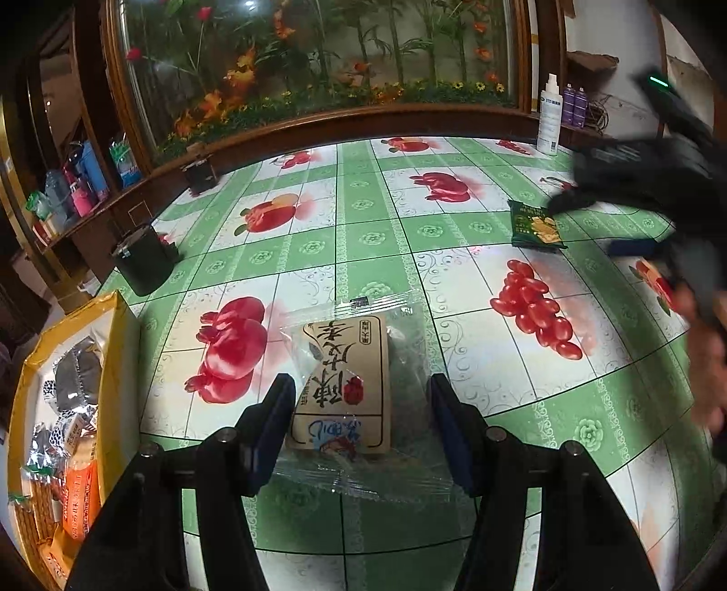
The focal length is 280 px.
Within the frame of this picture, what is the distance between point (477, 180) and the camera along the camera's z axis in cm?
31.3

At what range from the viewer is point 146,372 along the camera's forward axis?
0.167 m

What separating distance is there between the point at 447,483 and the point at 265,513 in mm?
89

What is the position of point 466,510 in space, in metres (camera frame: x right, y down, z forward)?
(0.048, 0.094, 0.096)

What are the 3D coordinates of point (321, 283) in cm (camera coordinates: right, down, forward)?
(-3.0, -1.6, 20.9)

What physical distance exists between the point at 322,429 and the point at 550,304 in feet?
0.572

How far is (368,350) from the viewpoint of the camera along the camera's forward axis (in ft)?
0.337

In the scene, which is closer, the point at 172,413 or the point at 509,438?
the point at 509,438

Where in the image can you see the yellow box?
(112, 364)

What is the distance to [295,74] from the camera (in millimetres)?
843

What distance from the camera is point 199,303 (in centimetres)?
21.3

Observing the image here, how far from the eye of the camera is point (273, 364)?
16.4 cm

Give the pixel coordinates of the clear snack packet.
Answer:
[355,387]

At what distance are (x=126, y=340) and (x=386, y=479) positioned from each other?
21.2 cm

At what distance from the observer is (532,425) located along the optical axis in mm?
117

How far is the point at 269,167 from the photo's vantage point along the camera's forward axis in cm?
44.4

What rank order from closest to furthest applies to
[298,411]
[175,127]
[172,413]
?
1. [298,411]
2. [172,413]
3. [175,127]

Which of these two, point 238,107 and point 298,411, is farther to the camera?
point 238,107

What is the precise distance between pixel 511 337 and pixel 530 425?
58 millimetres
